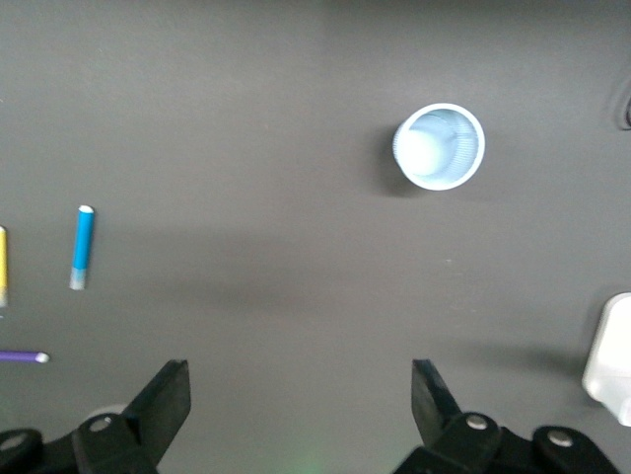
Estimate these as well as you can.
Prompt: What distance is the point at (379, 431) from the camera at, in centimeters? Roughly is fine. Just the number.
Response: 62

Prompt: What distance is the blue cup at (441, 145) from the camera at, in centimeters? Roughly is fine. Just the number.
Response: 49

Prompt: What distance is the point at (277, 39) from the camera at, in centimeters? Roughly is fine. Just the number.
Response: 48

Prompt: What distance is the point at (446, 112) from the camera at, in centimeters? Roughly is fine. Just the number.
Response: 43

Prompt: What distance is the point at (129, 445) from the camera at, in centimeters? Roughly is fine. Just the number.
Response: 9

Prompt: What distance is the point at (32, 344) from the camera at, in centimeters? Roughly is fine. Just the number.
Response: 62

